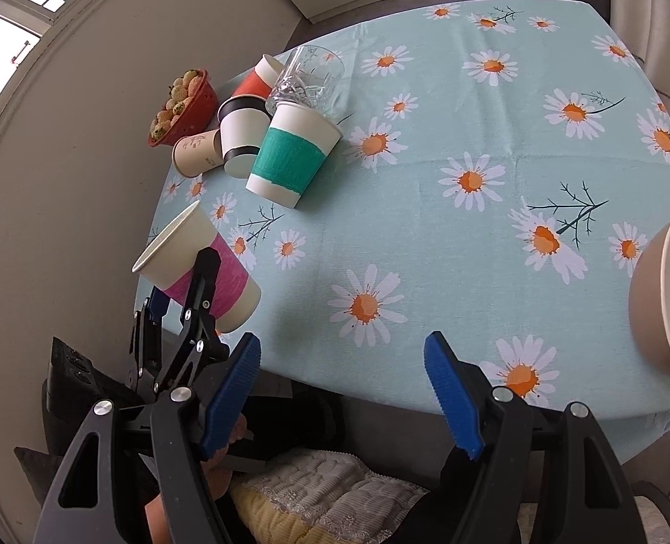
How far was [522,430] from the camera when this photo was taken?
0.182ft

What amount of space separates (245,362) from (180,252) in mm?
112

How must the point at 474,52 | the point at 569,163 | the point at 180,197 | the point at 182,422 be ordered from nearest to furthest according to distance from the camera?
the point at 182,422 → the point at 569,163 → the point at 474,52 → the point at 180,197

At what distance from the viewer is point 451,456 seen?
0.452 metres

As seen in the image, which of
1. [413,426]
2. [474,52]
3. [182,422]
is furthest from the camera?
[413,426]

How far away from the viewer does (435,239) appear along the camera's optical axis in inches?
8.32

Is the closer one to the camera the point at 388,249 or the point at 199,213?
the point at 199,213

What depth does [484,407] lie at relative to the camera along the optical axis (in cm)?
6.9

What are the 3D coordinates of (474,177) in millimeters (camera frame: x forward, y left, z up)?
(204, -111, 76)

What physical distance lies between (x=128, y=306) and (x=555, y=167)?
92.8 centimetres

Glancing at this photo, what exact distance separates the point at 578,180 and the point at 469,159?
0.097m

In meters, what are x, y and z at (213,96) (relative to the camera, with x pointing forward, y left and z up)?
(0.446, 0.235, 0.336)

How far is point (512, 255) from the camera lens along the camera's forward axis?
178 mm

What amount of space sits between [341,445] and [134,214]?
2.715 feet

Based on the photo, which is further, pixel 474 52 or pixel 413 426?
pixel 413 426

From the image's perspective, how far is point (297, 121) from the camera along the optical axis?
231 millimetres

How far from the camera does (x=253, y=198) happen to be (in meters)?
0.332

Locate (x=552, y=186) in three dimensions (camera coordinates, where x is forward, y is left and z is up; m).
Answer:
(0.168, -0.166, 0.064)

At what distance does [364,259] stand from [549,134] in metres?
0.198

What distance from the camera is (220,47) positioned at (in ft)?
2.652

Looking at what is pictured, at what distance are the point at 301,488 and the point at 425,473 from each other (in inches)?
12.08

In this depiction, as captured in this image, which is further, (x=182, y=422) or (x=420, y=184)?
(x=420, y=184)

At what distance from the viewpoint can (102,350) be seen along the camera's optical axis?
1.909 feet
